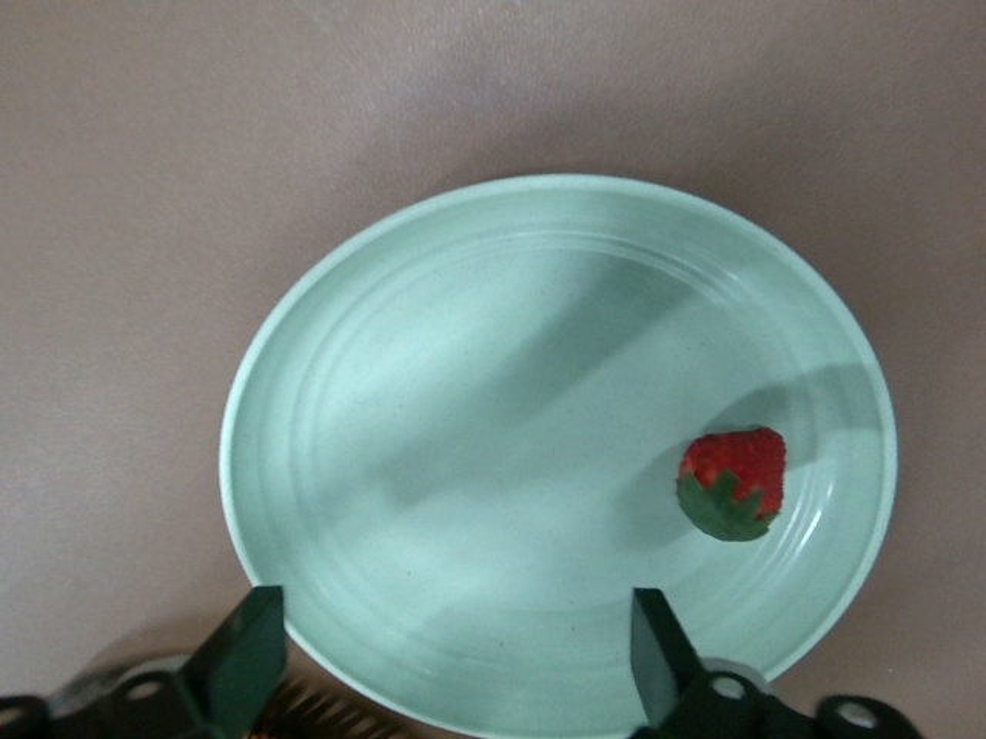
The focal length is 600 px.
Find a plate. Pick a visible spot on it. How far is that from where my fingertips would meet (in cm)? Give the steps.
Where the fingertips would meet: pixel (460, 601), depth ≈ 16.4 cm
Plate: pixel (461, 402), depth ≈ 18.8 cm
Forward = object depth - fingertip depth = 18.8 - 16.4 = 2.4 cm
Right of the fingertips ≈ -0.1 cm
Down from the fingertips ≈ -5.4 cm
Total distance = sqrt(forward^2 + right^2 + down^2) = sqrt(2.4^2 + (-0.1)^2 + (-5.4)^2) = 5.9 cm
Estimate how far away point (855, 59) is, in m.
0.151
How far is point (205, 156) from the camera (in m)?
0.168
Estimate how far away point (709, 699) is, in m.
0.102
